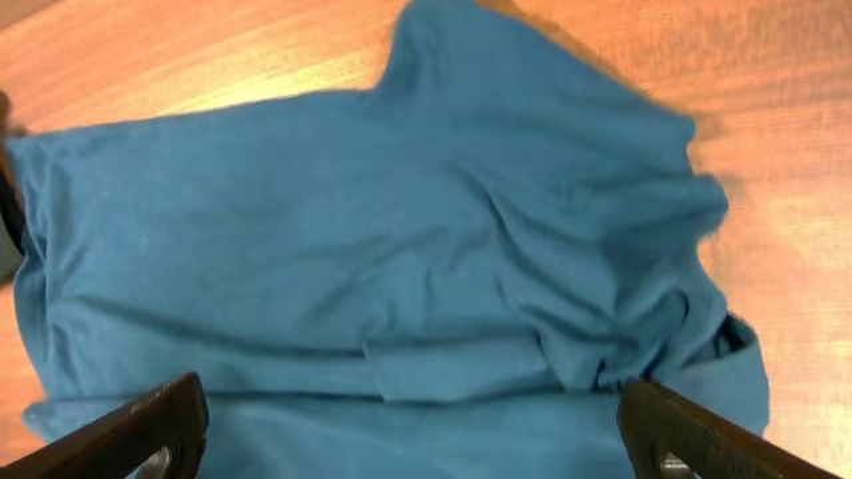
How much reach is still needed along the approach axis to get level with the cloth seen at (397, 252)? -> 21.8 centimetres
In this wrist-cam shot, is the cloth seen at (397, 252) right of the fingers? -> nope
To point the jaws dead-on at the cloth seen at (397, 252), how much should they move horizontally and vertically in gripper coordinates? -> 2.0 centimetres to the left, 7.3 centimetres down
